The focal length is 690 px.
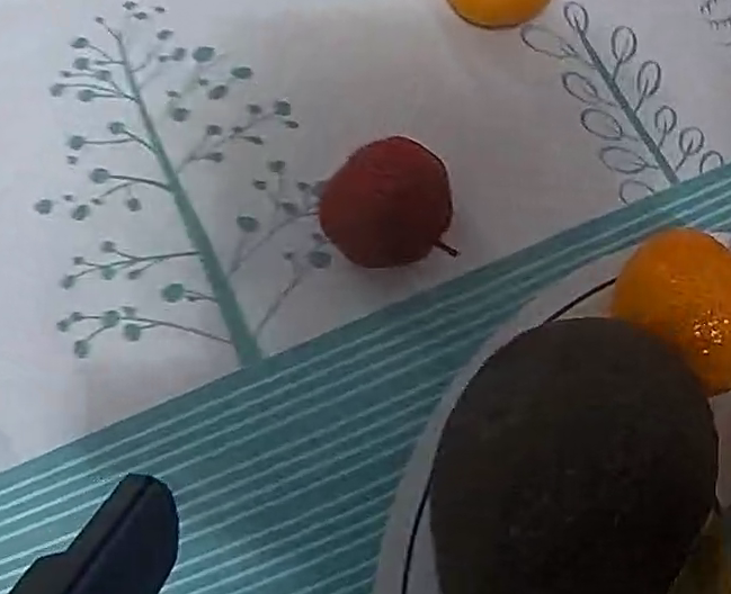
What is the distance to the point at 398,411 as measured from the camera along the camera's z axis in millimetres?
165

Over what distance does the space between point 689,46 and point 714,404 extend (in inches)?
4.63

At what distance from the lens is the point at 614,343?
124 millimetres

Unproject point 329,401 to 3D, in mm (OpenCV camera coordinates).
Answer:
(-9, 25, 166)

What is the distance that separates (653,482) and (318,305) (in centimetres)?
9.3

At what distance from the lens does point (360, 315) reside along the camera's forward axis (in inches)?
6.78

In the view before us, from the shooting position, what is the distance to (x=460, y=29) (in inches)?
7.81

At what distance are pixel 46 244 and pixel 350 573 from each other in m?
0.118

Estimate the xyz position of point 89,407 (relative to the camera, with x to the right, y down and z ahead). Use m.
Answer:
(-0.071, 0.028, 0.165)

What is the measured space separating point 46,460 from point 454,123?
0.142 meters

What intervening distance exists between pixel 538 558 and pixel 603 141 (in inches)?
4.90

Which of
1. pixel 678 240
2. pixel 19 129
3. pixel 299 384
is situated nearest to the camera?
pixel 678 240

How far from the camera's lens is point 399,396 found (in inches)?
6.54

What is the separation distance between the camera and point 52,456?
0.530 ft

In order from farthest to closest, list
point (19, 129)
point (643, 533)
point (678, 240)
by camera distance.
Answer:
point (19, 129) > point (678, 240) > point (643, 533)

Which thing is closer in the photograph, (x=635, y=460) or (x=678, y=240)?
(x=635, y=460)

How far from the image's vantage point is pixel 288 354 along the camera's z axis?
16.9 centimetres

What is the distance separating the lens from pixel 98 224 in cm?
18.0

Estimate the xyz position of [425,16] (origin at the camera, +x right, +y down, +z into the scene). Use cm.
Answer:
(1.7, -8.6, 20.0)

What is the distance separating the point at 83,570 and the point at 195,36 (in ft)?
0.534

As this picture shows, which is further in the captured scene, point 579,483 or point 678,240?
point 678,240

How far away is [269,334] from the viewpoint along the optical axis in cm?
17.1

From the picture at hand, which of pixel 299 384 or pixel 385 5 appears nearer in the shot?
pixel 299 384
